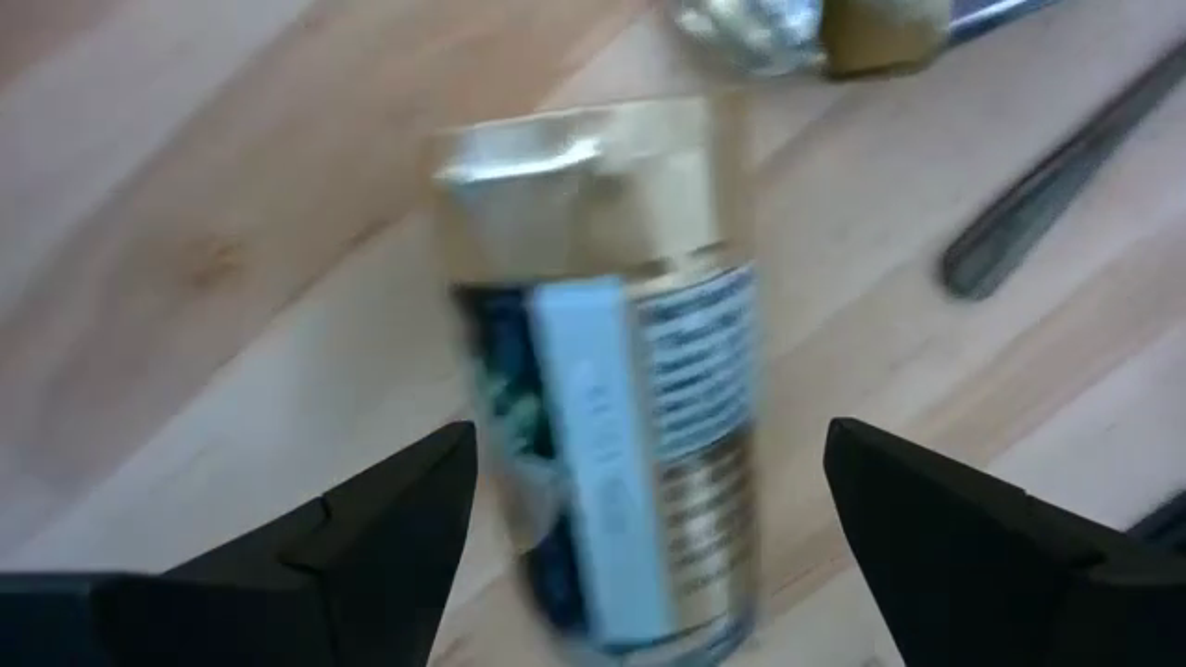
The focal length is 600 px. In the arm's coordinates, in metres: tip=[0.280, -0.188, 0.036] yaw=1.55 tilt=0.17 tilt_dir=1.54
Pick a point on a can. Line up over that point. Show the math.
Can: at (612, 352)
Spot straight below the gripper: (653, 443)
Error right in the picture ≈ -0.009 m
Error up in the picture ≈ 0.022 m
Picture right, in the arm's axes = (cos(yaw), sin(yaw)) = (cos(1.55), sin(1.55)) = (0.021, 1.000)
Picture up, in the arm's axes = (-sin(yaw), cos(yaw)) = (-1.000, 0.021)
Move = error right · picture right + error up · picture up = -0.009 · (0.021, 1.000) + 0.022 · (-1.000, 0.021) = (-0.022, -0.009) m
Goal = tip + move = (0.280, -0.188) + (-0.022, -0.009) = (0.258, -0.197) m
Length of the move = √((-0.022)² + (-0.009)²) = 0.024 m
Lined up to begin with (within 0.02 m)? 0.024 ≥ 0.02, so no
